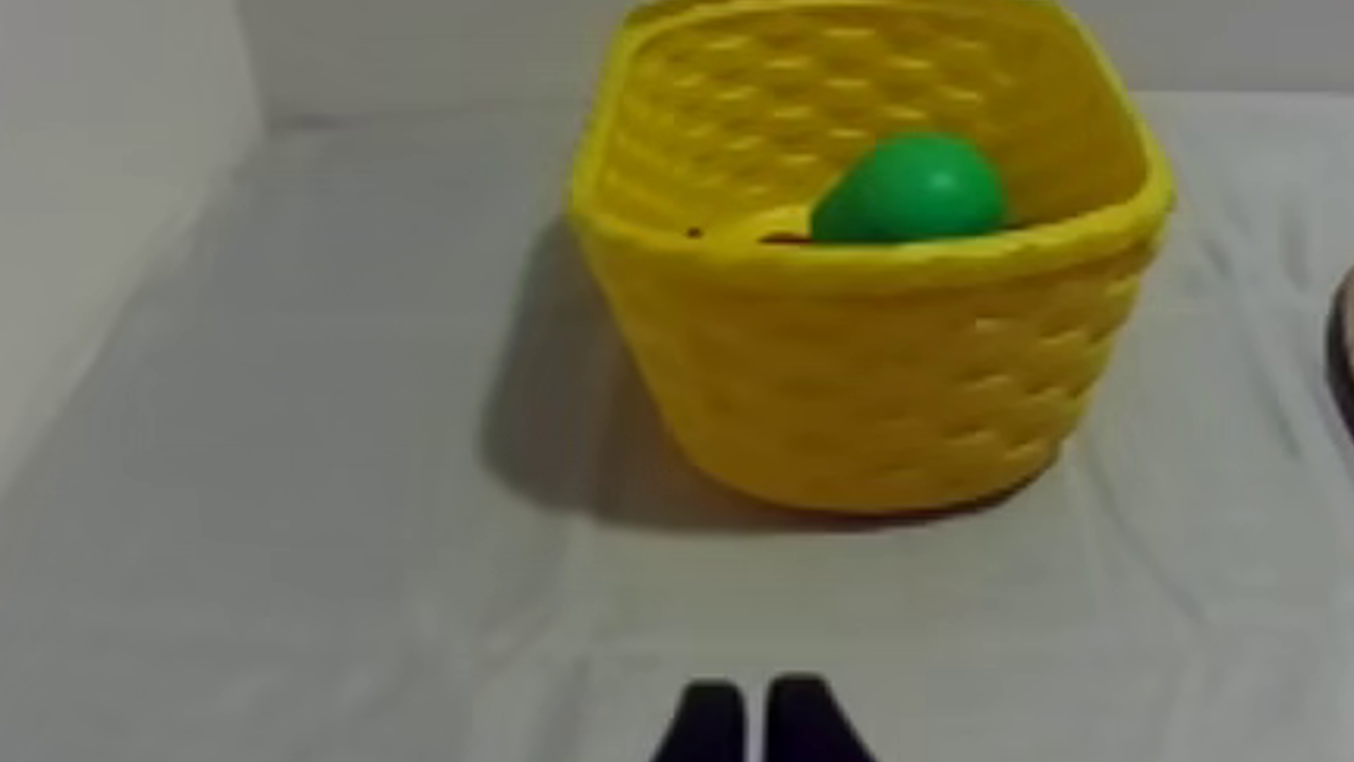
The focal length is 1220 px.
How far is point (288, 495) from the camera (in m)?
0.437
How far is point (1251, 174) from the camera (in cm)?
55.2
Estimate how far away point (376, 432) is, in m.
0.462
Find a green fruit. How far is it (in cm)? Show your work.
Position in the image: (911, 193)
Edge pixels: (829, 188), (1006, 188)
Apparent span = 1006 − 829 = 177 px
Physical span ≈ 6.9 cm
Distance = focal length × physical span ÷ apparent span = 1220 × 6.9 ÷ 177 = 47.6 cm
